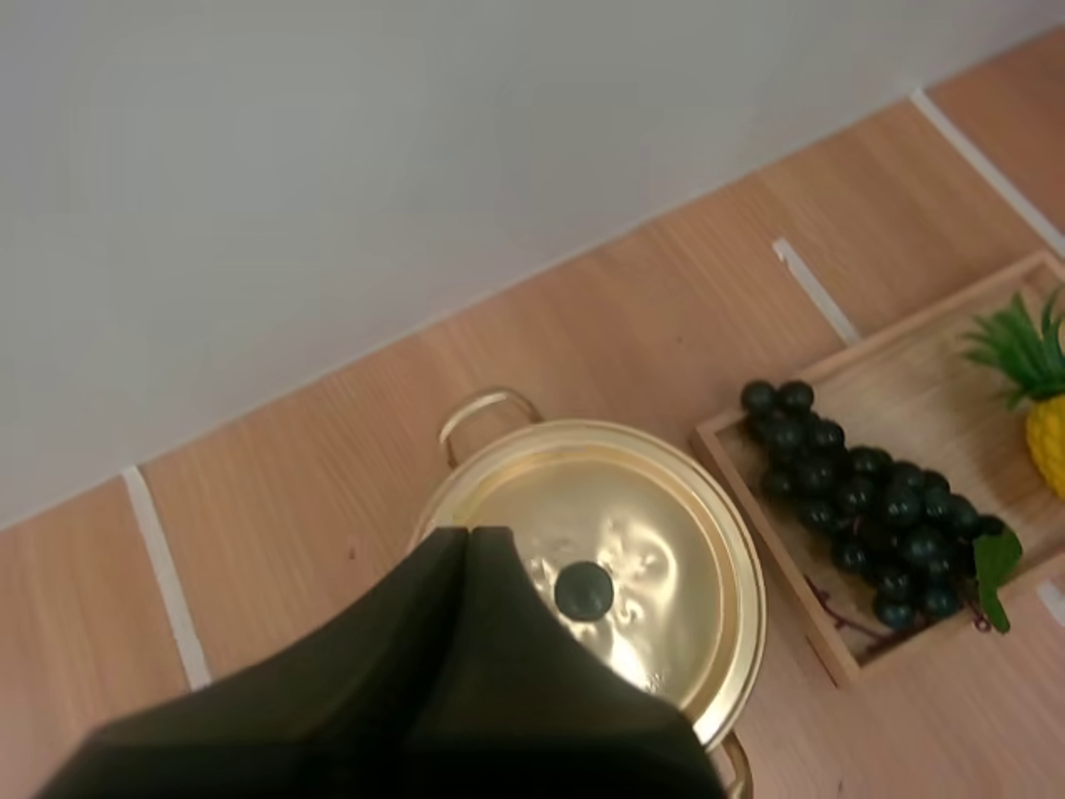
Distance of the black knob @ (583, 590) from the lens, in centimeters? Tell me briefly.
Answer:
Estimated at 29.8 centimeters.
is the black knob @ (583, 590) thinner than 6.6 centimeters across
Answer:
Yep
